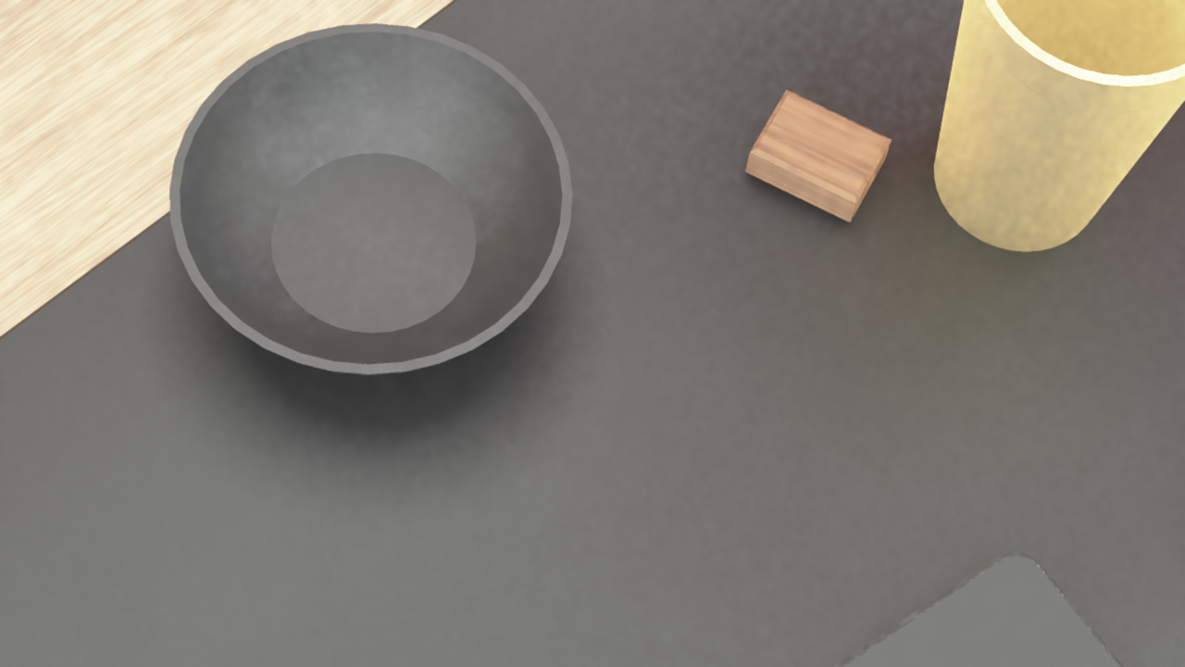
How far apart, point to point, are the block at (x=817, y=156) and the spot at pixel (x=190, y=197)? (Unit: centimetres) Just the number.
19.1
Please tell me the depth of the block at (x=817, y=156) as seen from the camera. (Unit: centimetres) Just the number.
72.7
Depth to the bowl at (x=370, y=198), please. (Unit: centimetres) Just the number.
72.3
